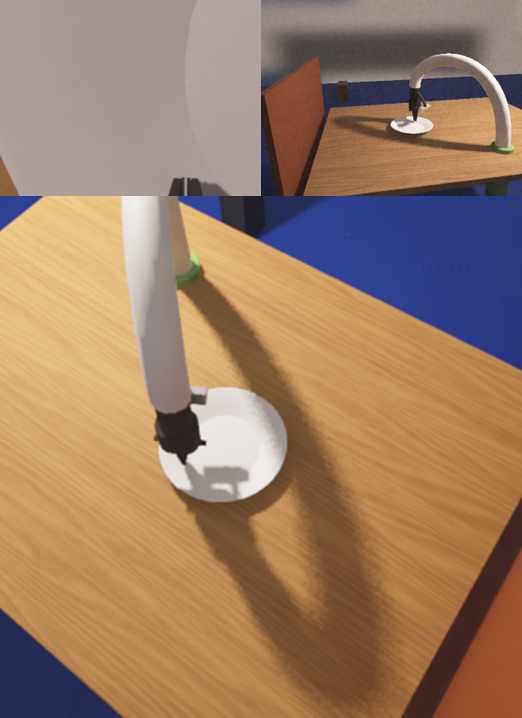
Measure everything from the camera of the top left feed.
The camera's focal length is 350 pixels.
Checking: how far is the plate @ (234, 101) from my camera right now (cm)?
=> 9.8
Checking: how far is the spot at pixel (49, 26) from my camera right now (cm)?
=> 8.8
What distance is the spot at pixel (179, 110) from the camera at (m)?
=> 0.102
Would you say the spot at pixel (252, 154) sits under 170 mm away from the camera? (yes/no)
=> yes
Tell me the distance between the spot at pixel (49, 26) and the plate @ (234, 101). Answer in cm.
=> 5.2
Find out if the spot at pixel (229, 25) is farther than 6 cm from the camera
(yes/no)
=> yes
